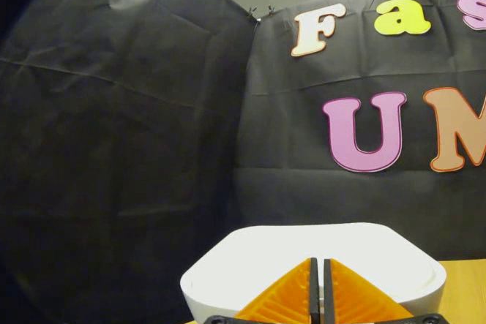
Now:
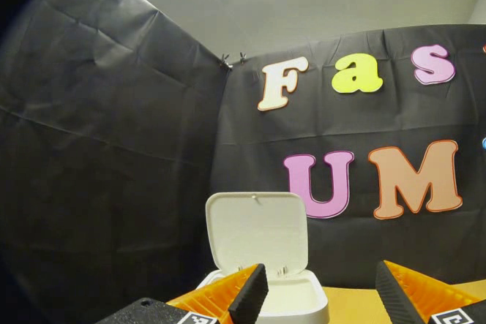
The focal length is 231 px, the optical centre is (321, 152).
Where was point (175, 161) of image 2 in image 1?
[197, 109]
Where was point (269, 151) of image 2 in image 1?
[306, 97]
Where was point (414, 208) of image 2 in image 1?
[476, 159]
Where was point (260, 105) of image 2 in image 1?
[294, 51]
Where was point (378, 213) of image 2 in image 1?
[435, 165]
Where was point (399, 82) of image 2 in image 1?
[447, 26]
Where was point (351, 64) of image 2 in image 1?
[394, 8]
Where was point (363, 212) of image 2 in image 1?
[417, 164]
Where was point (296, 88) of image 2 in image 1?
[334, 33]
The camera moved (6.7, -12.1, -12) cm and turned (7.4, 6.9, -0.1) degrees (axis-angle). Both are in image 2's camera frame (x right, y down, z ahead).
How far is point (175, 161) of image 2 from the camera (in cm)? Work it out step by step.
Same point in image 1: (197, 109)
Lens distortion: too large to triangulate
Depth by eye ≈ 79.6 cm
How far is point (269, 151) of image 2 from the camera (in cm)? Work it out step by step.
Same point in image 1: (306, 97)
Lens distortion: too large to triangulate
Depth by eye ≈ 102.4 cm
